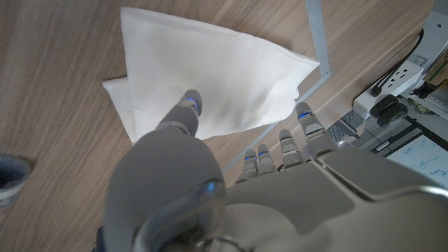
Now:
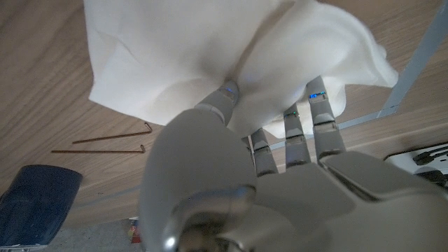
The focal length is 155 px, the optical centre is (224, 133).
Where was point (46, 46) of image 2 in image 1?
[105, 126]
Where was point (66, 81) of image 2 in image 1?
[116, 140]
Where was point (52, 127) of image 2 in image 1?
[110, 173]
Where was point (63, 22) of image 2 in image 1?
[113, 110]
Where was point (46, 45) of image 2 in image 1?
[105, 125]
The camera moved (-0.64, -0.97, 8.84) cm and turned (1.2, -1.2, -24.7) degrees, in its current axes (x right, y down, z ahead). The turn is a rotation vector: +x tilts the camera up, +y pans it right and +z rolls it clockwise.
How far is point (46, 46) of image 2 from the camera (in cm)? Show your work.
In image 1: (105, 126)
Lens distortion: small, but non-square pixels can throw off triangulation
Depth ≈ 10.3 cm
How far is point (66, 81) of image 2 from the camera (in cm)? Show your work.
In image 1: (116, 140)
Lens distortion: small
With the camera's turn undone = (116, 140) rotated by (-1.2, 1.2, 24.7) degrees = (127, 99)
Disparity in x = 127 - 66 = 61 px
Pixels from centre = 127 - 224 = -97 px
Depth = (focal length × move right - pixels from centre × move ahead) / disparity = (155 × (-0.64) - (-97) × 8.84) / 61 = (-99.2 - (-857.48)) / 61 = 758.28 / 61 = 12.4 cm
